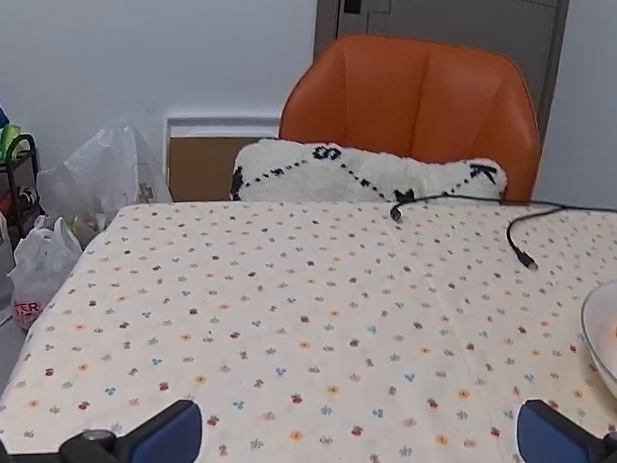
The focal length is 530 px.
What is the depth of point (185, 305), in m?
0.399
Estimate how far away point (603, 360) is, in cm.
36.5
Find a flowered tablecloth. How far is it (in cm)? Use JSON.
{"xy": [340, 347], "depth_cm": 37.6}
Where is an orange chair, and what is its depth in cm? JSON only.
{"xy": [417, 107], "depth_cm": 95.2}
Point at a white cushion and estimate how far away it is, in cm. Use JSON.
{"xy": [368, 174], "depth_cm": 87.6}
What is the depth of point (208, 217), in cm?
53.6
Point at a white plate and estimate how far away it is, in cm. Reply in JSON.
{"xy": [608, 305], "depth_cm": 40.3}
